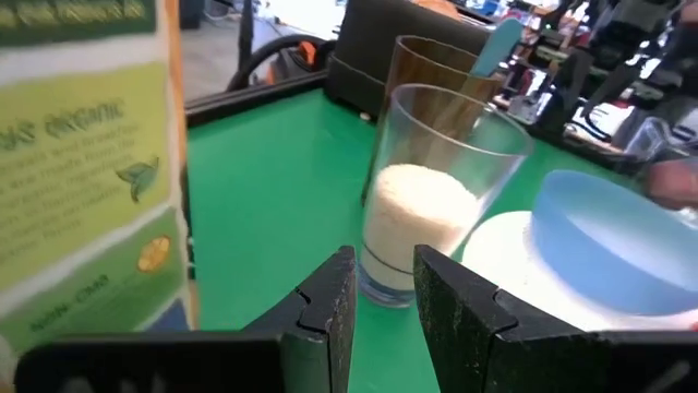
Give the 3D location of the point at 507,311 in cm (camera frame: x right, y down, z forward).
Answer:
(2.8, 2.0, 6.4)

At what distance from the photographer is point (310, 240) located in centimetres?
30.7

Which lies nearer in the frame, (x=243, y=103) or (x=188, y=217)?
(x=188, y=217)

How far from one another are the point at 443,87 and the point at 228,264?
20.5cm

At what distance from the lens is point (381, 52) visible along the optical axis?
0.474 m

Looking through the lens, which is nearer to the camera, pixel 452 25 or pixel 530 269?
pixel 530 269

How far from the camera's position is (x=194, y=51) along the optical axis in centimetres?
277.7

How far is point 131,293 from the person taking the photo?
11.0cm

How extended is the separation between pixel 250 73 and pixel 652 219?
5.224ft

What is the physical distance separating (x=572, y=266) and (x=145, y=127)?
0.353m

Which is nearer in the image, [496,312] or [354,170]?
[496,312]

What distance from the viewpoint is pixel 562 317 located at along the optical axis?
30.8 centimetres

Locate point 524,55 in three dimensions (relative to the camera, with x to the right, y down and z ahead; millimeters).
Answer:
(264, -223, 539)

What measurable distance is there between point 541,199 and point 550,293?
0.091 metres

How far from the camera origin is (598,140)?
2.218 feet

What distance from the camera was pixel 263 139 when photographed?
41.5 centimetres

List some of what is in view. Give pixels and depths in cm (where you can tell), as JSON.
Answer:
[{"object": "amber glass", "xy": [437, 93]}, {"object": "blue-handled spoon", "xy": [496, 46], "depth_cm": 25.4}]

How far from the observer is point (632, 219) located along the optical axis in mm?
401
